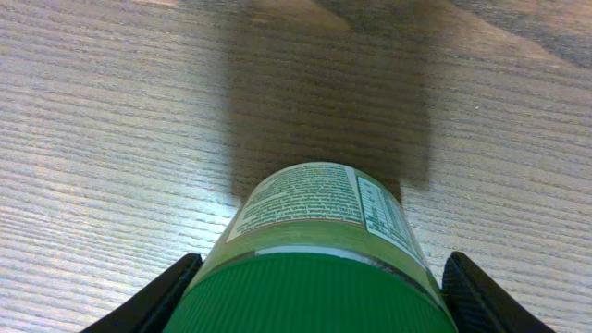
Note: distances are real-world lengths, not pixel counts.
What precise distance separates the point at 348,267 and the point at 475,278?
0.121ft

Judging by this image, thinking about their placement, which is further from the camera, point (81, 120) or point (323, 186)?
point (81, 120)

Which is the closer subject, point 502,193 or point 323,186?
point 323,186

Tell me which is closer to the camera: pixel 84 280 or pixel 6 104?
pixel 6 104

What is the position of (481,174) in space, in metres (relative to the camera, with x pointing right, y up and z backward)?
(0.075, -0.003, -0.122)

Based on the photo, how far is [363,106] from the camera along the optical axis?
0.385 ft

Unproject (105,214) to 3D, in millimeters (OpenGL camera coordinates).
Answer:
(-88, -21, -136)

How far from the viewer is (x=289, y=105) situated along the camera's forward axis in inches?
4.68

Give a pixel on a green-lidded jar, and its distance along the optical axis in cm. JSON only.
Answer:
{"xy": [314, 208], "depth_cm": 8.7}

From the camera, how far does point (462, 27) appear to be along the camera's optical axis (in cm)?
10.8

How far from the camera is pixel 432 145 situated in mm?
120

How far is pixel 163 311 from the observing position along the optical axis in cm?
6.8

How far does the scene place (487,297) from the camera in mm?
70

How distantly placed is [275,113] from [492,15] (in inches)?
3.41

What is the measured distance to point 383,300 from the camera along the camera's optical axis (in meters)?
0.06

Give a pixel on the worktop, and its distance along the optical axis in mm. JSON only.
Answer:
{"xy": [92, 139], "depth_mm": 127}

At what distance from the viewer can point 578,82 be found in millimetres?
111

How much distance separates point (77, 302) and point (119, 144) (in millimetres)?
88

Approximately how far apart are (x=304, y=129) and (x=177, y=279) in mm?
71
